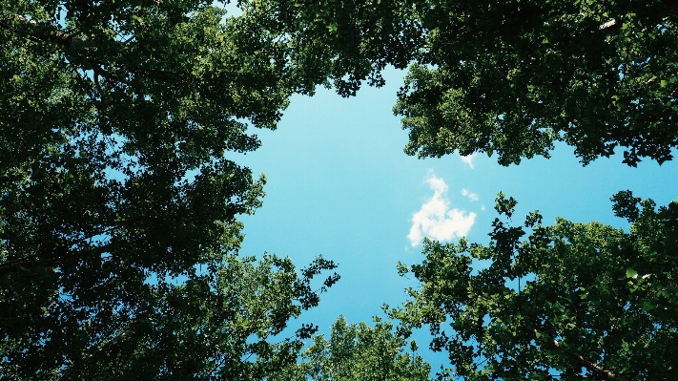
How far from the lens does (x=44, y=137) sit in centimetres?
853

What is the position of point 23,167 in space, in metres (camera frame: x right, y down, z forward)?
(-9.08, -0.66, 9.99)

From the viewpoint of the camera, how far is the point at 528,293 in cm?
758

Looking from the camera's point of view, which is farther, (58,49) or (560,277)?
(560,277)

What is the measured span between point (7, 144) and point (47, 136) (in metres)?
1.32

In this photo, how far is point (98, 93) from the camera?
37.4 feet

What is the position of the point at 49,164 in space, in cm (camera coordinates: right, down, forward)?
(-750, -67, 899)

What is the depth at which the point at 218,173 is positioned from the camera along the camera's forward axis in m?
12.2

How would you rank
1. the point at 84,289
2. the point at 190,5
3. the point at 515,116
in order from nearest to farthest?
the point at 84,289
the point at 190,5
the point at 515,116

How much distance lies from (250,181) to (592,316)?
10551 mm

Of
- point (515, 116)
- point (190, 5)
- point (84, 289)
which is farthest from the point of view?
point (515, 116)

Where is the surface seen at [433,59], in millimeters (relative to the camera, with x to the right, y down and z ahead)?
(3029, -4191, 11148)

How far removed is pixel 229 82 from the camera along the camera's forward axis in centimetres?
1094

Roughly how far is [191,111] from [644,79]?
551 inches

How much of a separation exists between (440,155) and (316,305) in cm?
1238

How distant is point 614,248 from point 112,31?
14133 mm

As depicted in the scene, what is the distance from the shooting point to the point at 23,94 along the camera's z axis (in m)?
9.94

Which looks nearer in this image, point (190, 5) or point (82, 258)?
point (82, 258)

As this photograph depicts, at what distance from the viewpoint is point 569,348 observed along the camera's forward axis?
6.04m

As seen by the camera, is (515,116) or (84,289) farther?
(515,116)

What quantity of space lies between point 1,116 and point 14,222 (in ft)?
9.38

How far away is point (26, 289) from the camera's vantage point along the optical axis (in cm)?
822

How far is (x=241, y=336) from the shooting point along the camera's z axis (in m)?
10.1
